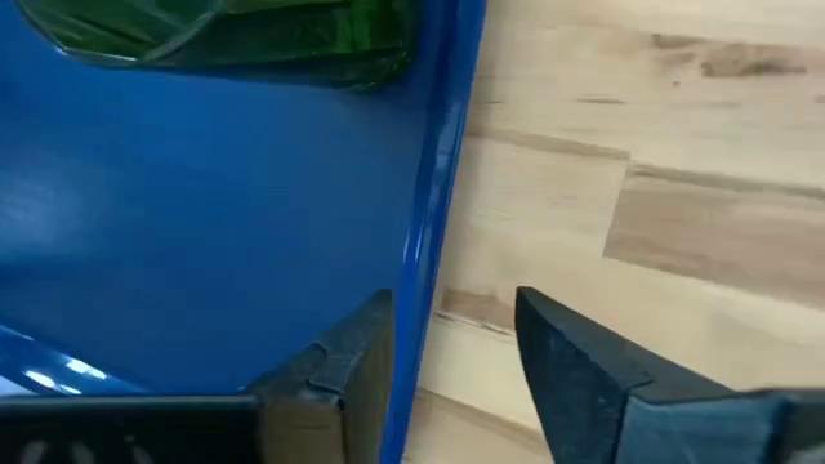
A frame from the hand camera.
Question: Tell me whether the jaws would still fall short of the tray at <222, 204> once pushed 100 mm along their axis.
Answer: Yes

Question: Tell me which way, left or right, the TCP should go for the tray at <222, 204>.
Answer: Easy: left.

